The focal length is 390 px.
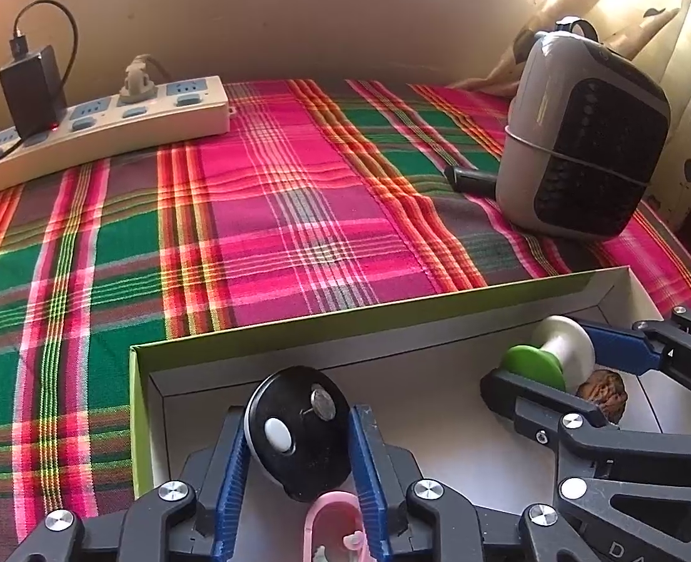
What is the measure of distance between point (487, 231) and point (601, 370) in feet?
0.370

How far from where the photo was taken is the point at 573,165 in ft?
0.621

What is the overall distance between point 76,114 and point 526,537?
357 mm

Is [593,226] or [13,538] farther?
[593,226]

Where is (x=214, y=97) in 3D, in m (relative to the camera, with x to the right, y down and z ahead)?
(-0.093, -0.139, 0.253)

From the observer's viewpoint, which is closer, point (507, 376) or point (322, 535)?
point (322, 535)

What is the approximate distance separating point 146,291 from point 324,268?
3.32 inches

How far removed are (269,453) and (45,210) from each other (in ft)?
0.718

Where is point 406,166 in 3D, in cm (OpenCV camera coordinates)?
(4.4, -8.1, 26.5)

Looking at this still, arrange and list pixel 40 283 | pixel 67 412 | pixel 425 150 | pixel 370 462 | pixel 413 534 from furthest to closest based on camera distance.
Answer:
pixel 425 150
pixel 40 283
pixel 67 412
pixel 370 462
pixel 413 534

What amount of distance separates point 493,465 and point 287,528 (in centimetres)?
8.1

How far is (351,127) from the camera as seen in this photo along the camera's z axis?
29.6 centimetres

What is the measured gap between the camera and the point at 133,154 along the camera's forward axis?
0.775 feet

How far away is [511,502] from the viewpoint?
0.120 meters

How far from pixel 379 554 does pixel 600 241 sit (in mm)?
262

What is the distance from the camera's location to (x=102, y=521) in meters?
0.059

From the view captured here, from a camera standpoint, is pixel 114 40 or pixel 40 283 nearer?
pixel 40 283

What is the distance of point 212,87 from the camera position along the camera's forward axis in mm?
269

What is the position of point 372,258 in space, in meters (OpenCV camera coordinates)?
(0.014, -0.011, 0.195)

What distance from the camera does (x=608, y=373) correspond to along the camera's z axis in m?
0.139

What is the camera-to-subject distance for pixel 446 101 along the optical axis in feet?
1.269

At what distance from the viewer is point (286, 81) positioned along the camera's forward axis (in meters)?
0.356

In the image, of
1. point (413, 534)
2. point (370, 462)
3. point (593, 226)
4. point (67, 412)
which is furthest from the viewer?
point (593, 226)
